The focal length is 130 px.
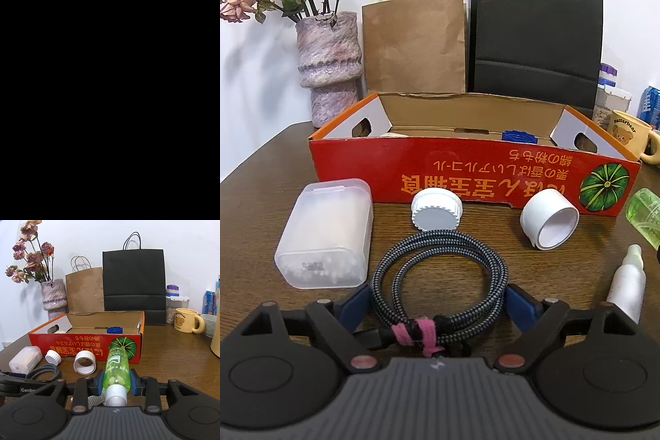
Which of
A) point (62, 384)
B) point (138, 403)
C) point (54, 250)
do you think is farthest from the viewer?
point (54, 250)

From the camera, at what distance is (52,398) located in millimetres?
58

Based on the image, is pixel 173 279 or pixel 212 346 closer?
pixel 212 346

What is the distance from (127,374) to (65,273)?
0.67 m

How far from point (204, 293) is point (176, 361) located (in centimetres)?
50.7

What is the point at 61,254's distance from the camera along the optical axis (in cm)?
58.2

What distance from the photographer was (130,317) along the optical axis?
460mm

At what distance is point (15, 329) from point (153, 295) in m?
1.04

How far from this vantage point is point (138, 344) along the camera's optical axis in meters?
0.25

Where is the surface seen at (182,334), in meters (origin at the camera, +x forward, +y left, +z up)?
(0.396, -0.260, -0.011)

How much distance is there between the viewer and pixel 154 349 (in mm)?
317

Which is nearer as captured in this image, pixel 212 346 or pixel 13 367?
pixel 13 367

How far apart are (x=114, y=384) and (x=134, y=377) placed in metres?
0.02

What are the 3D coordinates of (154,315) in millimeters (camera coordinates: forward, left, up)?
(491, -182, 63)

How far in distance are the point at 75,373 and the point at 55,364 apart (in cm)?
6.2

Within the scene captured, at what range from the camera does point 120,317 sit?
1.544ft

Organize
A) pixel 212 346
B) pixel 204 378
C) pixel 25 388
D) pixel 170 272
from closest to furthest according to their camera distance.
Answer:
pixel 25 388
pixel 204 378
pixel 212 346
pixel 170 272

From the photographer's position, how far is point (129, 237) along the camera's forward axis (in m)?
0.49

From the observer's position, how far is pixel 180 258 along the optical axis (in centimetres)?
47.8

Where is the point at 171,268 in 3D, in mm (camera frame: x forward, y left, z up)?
(510, -291, 311)

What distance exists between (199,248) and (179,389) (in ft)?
2.35

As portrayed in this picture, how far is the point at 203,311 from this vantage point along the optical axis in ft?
1.71
